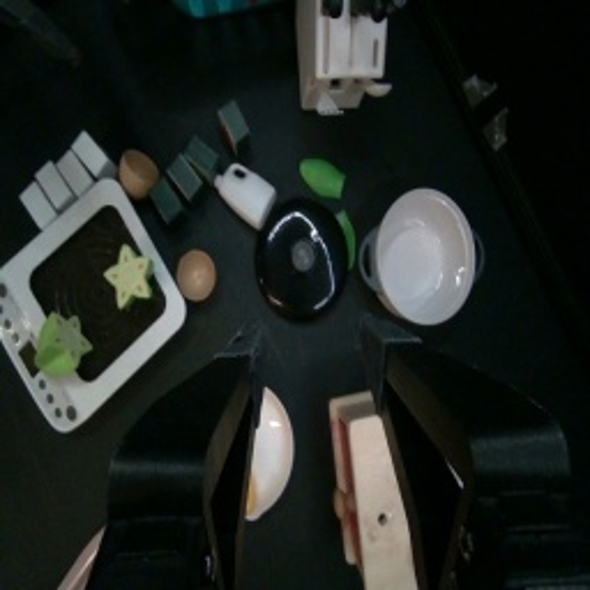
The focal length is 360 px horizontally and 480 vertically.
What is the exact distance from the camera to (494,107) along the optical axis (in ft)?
1.420

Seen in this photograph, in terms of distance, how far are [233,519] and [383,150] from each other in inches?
15.49

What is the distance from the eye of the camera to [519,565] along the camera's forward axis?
0.206 ft

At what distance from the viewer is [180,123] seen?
16.21 inches

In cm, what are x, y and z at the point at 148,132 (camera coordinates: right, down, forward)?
(-16.6, -14.0, 40.9)

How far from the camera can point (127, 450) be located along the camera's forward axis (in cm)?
7.3

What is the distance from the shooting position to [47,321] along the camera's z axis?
35.4cm

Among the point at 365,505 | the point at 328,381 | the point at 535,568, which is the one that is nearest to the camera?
the point at 535,568

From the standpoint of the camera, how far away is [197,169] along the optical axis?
392 mm

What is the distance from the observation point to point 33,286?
374 millimetres

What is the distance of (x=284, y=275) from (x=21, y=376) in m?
0.287

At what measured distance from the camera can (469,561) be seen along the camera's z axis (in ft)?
0.241

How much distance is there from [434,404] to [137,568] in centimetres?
6.7

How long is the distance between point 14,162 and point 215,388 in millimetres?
441

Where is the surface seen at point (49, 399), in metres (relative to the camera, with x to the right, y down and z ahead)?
(-0.261, 0.083, 0.382)

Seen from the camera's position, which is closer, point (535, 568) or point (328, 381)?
point (535, 568)

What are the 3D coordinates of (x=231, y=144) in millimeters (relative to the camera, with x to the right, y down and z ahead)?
(-69, -124, 394)

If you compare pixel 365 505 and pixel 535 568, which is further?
pixel 365 505

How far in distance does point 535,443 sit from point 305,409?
356 mm

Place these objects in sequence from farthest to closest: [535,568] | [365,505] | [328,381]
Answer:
[328,381] > [365,505] > [535,568]

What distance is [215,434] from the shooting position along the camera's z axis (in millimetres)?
78

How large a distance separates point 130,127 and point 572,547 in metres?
0.453

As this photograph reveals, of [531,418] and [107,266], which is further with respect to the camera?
[107,266]
